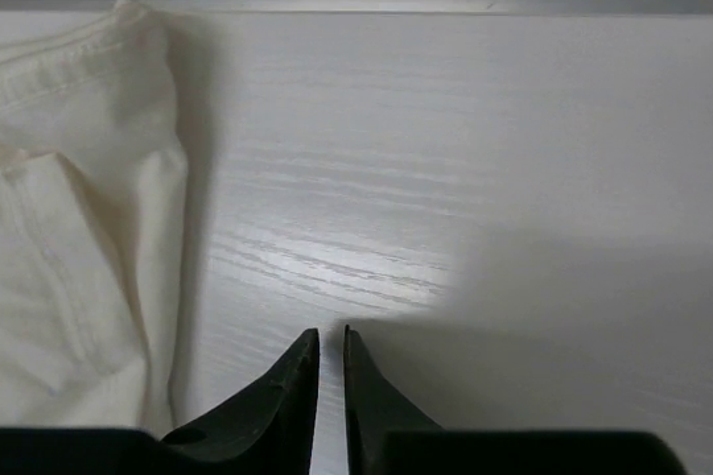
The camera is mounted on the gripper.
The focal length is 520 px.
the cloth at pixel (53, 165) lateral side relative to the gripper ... Left
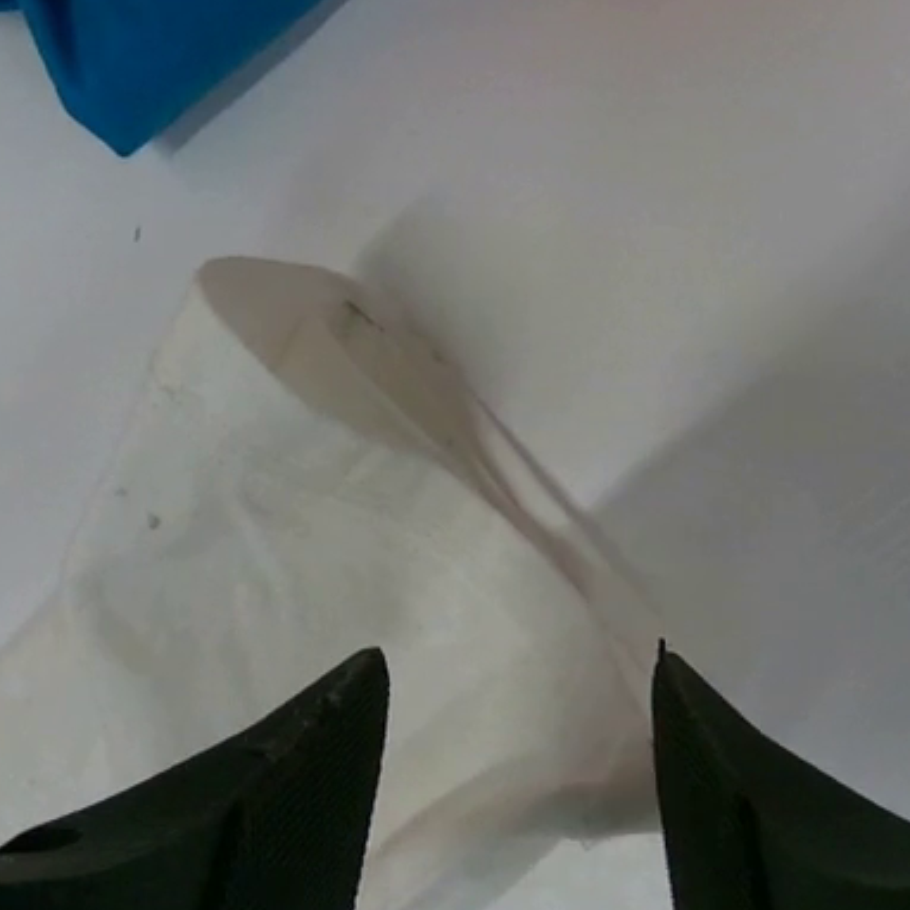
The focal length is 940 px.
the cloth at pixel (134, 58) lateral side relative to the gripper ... Left
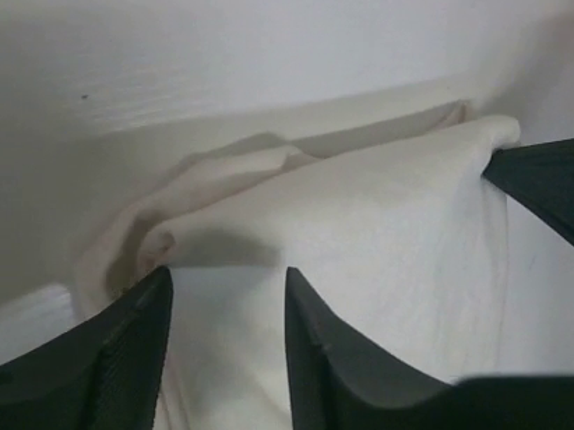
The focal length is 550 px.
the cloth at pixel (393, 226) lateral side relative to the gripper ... Right
